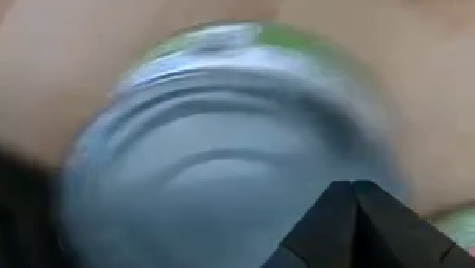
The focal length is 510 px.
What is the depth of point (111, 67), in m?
0.14
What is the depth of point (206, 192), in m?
0.14
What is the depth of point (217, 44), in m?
0.13
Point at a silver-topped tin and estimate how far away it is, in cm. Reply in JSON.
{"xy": [217, 167], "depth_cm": 13.7}
